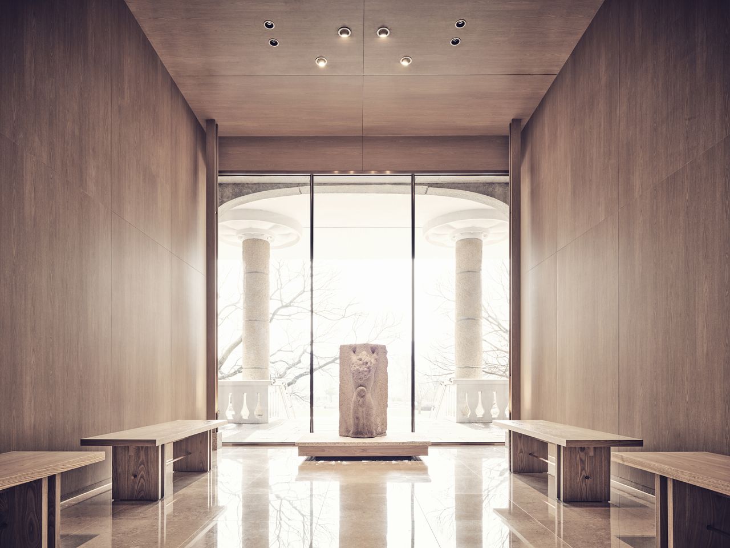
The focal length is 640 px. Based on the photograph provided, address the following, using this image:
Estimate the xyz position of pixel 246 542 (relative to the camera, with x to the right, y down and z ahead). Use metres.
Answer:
(-0.60, 1.36, 3.24)

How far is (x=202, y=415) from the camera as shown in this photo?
7.39 metres

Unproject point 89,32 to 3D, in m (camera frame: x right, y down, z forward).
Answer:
(-1.93, -1.69, 4.48)

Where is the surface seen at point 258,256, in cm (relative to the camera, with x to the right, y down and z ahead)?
(-133, -22, 800)

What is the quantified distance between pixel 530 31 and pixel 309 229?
142 inches

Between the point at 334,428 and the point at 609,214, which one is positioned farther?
the point at 334,428

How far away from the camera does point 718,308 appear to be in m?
3.41

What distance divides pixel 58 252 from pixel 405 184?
4.90 meters

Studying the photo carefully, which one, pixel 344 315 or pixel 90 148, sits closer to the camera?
pixel 90 148

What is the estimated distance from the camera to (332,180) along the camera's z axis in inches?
319

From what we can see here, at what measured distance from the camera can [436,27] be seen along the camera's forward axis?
5.59 metres

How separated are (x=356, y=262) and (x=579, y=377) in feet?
10.9

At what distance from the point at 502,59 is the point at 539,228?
6.02 feet

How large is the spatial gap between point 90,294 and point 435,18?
357 centimetres

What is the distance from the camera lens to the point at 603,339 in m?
5.02

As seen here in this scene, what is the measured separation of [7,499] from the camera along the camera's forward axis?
290 centimetres

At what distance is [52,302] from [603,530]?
3.45 m

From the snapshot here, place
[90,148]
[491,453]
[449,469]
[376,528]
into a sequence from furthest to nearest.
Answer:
[491,453]
[449,469]
[90,148]
[376,528]

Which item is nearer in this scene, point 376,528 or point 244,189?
point 376,528

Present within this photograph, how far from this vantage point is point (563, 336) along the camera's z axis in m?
6.04

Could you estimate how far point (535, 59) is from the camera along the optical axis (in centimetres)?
611

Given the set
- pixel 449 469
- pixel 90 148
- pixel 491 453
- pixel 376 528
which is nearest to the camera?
pixel 376 528

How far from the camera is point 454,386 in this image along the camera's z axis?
7.93m
